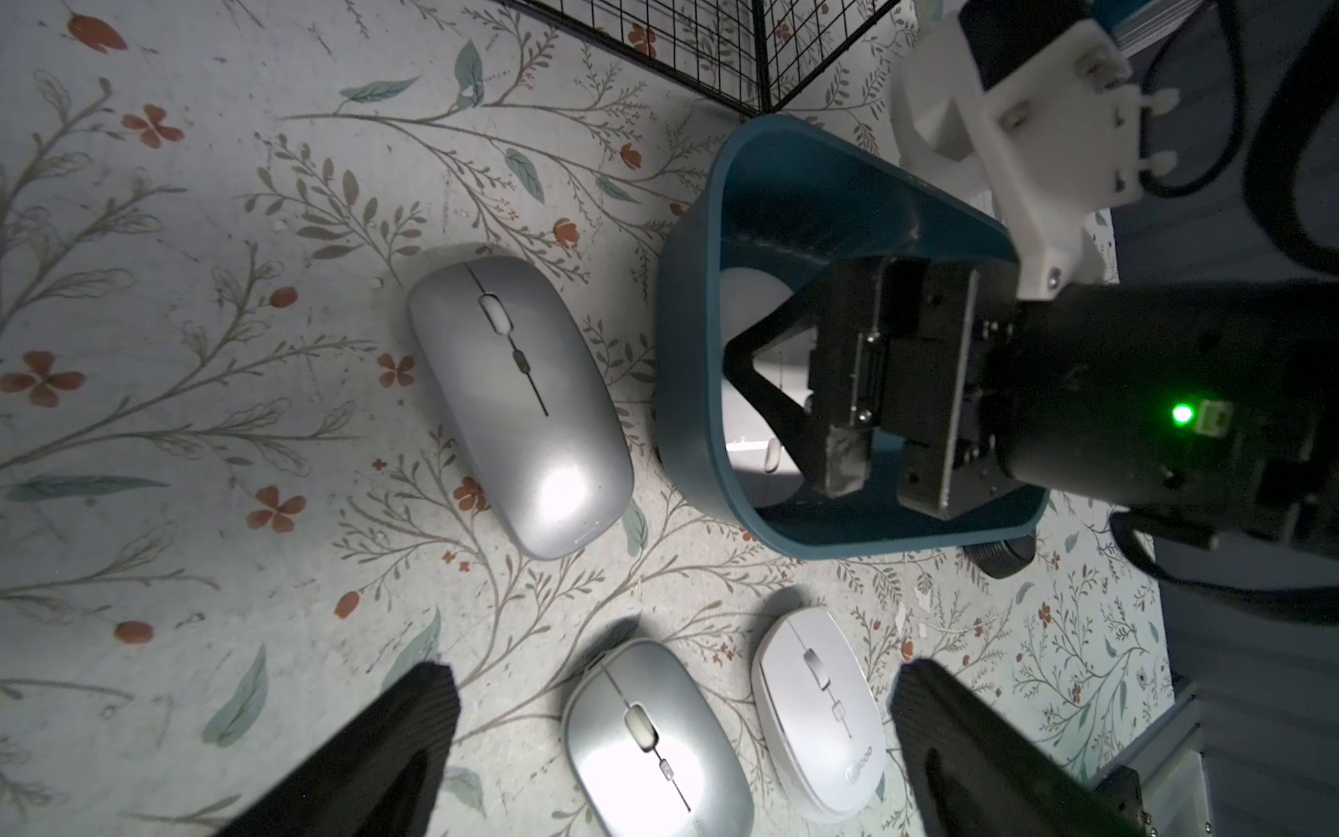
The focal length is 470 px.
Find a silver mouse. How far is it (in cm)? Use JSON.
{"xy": [518, 406], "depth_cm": 16.6}
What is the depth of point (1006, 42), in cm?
13.5
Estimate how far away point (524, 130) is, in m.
0.200
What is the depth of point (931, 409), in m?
0.128
